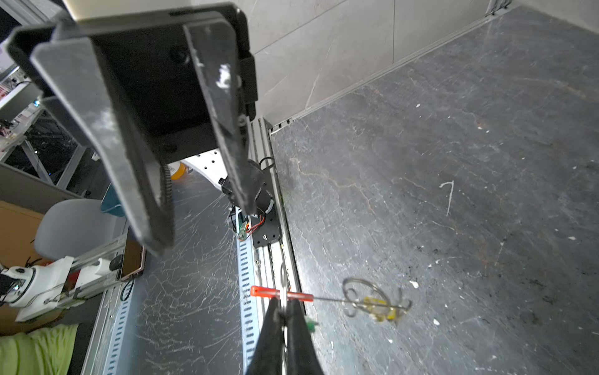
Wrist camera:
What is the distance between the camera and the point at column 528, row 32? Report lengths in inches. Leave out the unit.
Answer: 18.7
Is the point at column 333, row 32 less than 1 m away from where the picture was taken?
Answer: Yes.
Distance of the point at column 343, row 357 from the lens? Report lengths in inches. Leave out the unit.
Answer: 13.2
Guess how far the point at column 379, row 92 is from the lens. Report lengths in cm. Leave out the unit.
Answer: 56.6
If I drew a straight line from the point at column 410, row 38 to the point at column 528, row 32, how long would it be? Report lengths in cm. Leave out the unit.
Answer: 24.4
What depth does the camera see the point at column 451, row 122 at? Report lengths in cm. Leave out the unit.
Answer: 44.8
